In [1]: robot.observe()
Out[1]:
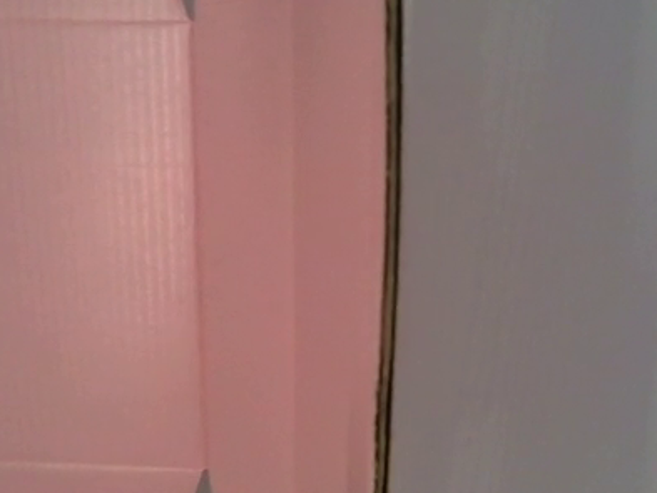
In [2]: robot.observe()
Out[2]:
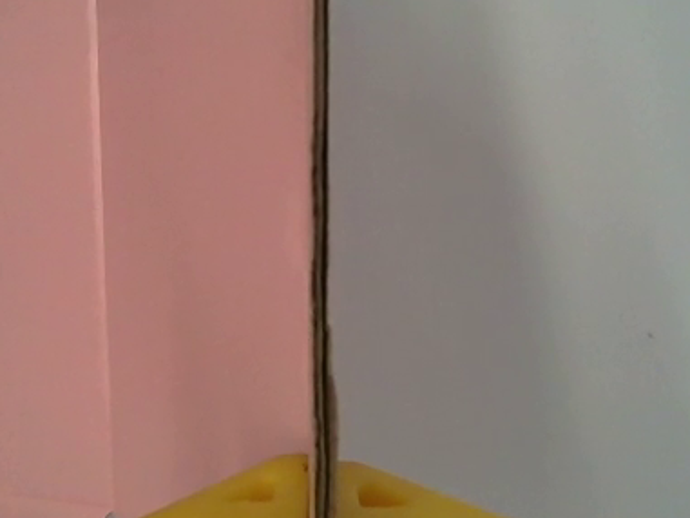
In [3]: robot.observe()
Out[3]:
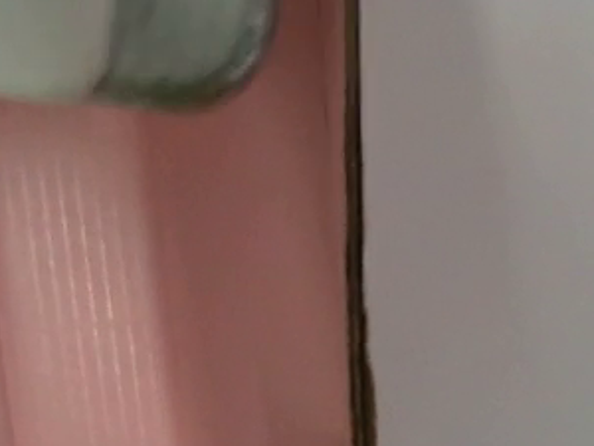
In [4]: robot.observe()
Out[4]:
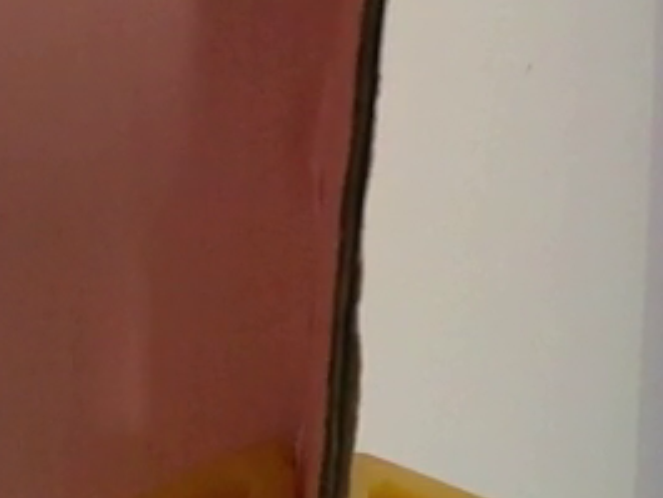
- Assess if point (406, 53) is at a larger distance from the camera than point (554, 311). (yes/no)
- No
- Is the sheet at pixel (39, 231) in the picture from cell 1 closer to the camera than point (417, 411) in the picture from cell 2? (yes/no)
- Yes
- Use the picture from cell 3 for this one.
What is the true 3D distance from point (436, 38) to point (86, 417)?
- About 15.1 cm
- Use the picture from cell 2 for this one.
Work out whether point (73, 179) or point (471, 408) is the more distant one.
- Point (471, 408)
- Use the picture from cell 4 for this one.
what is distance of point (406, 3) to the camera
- About 26.3 cm
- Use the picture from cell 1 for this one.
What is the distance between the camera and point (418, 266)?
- About 23.4 cm
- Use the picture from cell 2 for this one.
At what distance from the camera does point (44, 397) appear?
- About 19.0 cm
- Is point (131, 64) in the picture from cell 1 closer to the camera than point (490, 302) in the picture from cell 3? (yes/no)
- Yes
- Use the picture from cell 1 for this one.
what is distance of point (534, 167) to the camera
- About 23.6 cm
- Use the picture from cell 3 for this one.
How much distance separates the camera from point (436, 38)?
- About 23.4 cm
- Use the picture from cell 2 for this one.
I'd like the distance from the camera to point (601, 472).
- About 31.0 cm
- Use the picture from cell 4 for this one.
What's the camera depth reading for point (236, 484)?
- About 8.6 cm
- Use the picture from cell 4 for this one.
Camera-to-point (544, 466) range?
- About 41.9 cm
